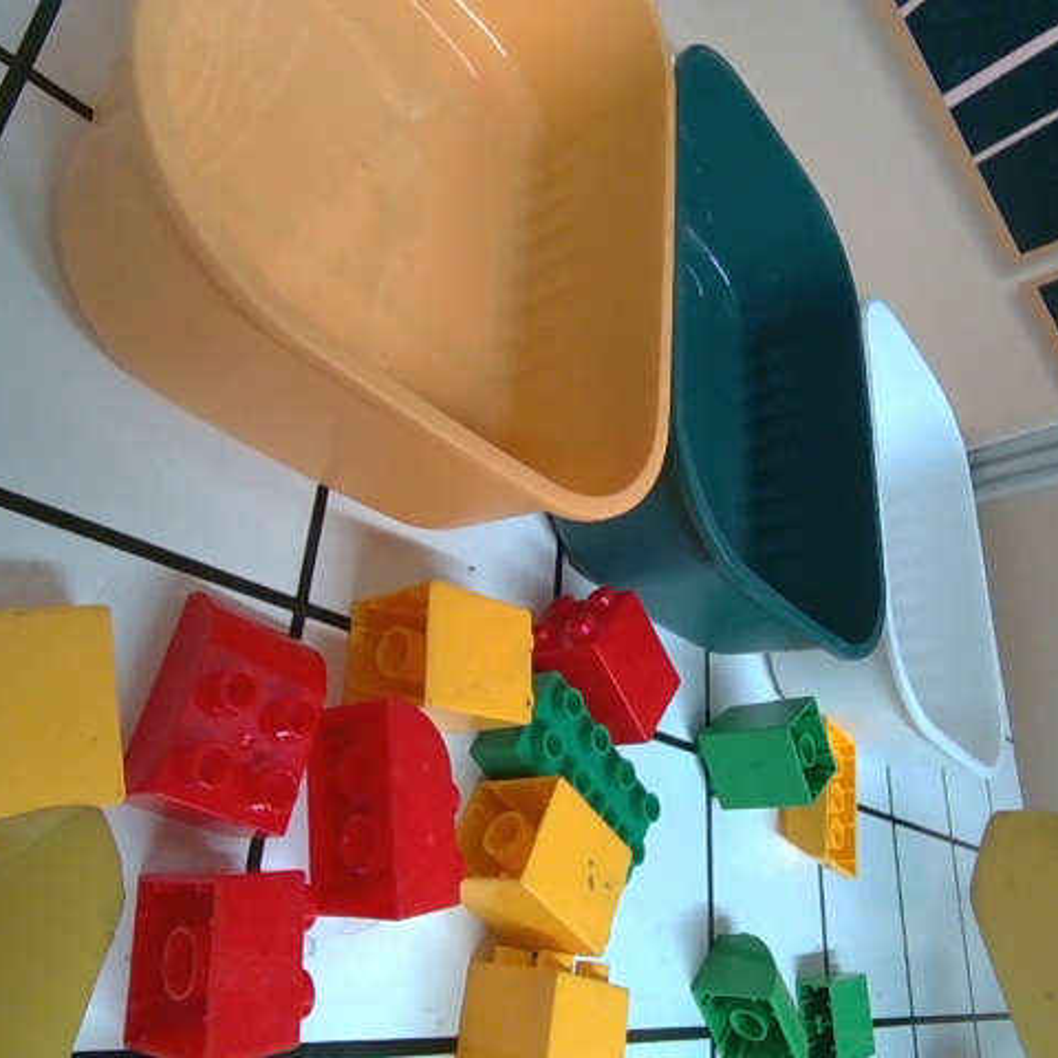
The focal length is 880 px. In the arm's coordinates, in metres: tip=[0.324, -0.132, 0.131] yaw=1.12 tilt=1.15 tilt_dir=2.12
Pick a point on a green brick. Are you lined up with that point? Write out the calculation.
Green brick: at (571, 761)
Where the gripper would land, going straight down: (51, 874)
Gap right in the image ≈ 0.133 m
Gap up in the image ≈ 0.035 m
Image right, in the arm's axes = (cos(yaw), sin(yaw)) = (cos(1.12), sin(1.12)) = (0.436, 0.900)
Image up, in the arm's axes = (-sin(yaw), cos(yaw)) = (-0.900, 0.436)
Move = gap right · image right + gap up · image up = 0.133 · (0.436, 0.900) + 0.035 · (-0.900, 0.436) = (0.026, 0.135) m
Target = tip + move = (0.324, -0.132) + (0.026, 0.135) = (0.350, 0.003) m
Distance to move = √(0.026² + 0.135²) = 0.137 m
Lined up (within 0.02 m)? 0.137 ≥ 0.02, so no
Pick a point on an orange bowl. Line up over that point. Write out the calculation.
Orange bowl: at (384, 221)
Where the gripper would land, going straight down: (51, 874)
Gap right in the image ≈ 0.056 m
Gap up in the image ≈ 0.196 m
Image right, in the arm's axes = (cos(yaw), sin(yaw)) = (cos(1.12), sin(1.12)) = (0.436, 0.900)
Image up, in the arm's axes = (-sin(yaw), cos(yaw)) = (-0.900, 0.436)
Move = gap right · image right + gap up · image up = 0.056 · (0.436, 0.900) + 0.196 · (-0.900, 0.436) = (-0.152, 0.136) m
Target = tip + move = (0.324, -0.132) + (-0.152, 0.136) = (0.172, 0.004) m
Distance to move = √((-0.152)² + 0.136²) = 0.204 m
Already lined up (within 0.02 m)? 0.204 ≥ 0.02, so no
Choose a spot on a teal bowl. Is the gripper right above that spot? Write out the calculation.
Teal bowl: at (759, 419)
Where the gripper would land, going straight down: (51, 874)
Gap right in the image ≈ 0.286 m
Gap up in the image ≈ 0.222 m
Image right, in the arm's axes = (cos(yaw), sin(yaw)) = (cos(1.12), sin(1.12)) = (0.436, 0.900)
Image up, in the arm's axes = (-sin(yaw), cos(yaw)) = (-0.900, 0.436)
Move = gap right · image right + gap up · image up = 0.286 · (0.436, 0.900) + 0.222 · (-0.900, 0.436) = (-0.075, 0.354) m
Target = tip + move = (0.324, -0.132) + (-0.075, 0.354) = (0.249, 0.222) m
Distance to move = √((-0.075)² + 0.354²) = 0.362 m
Lined up (within 0.02 m)? 0.362 ≥ 0.02, so no
